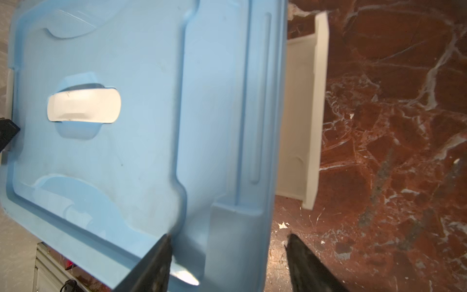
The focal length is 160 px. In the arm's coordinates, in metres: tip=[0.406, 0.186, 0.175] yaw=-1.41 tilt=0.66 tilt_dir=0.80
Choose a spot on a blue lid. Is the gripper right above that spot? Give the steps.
Blue lid: pixel (174, 169)
Going straight down, the gripper lands at: (225, 241)
Offset right in the picture ~ -0.027 m
Offset up in the picture ~ 0.038 m
Picture right, in the arm's axes = (cos(yaw), sin(yaw)) = (cos(-1.41), sin(-1.41)) = (0.160, -0.987)
Picture up, in the arm's axes = (-sin(yaw), cos(yaw)) = (0.987, 0.160)
Move = offset right * picture right + offset up * picture up = -0.027 * (0.160, -0.987) + 0.038 * (0.987, 0.160) = (0.033, 0.033) m
New position = tip + move = (0.406, 0.186) + (0.033, 0.033) = (0.439, 0.219) m
Distance to move = sqrt(0.033**2 + 0.033**2) = 0.047 m
Lined up (within 0.02 m)? 0.047 >= 0.02, so no
